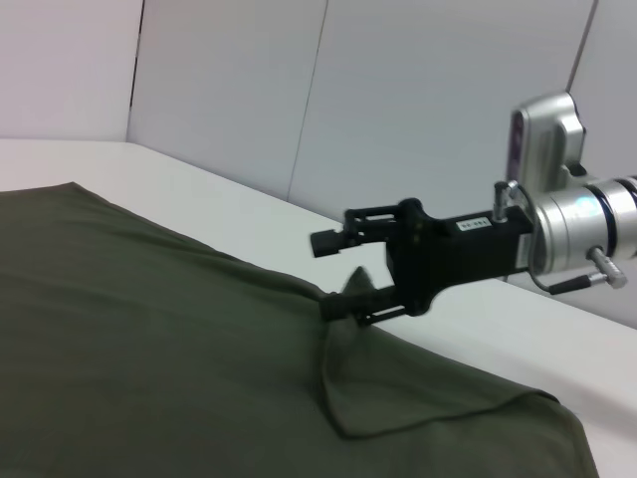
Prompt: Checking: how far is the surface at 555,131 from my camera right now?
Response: 0.453m

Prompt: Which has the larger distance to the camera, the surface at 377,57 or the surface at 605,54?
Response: the surface at 377,57

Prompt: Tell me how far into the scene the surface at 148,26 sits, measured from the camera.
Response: 1.096m

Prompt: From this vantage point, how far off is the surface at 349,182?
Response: 0.955m

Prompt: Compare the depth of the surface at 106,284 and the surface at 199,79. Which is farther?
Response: the surface at 199,79

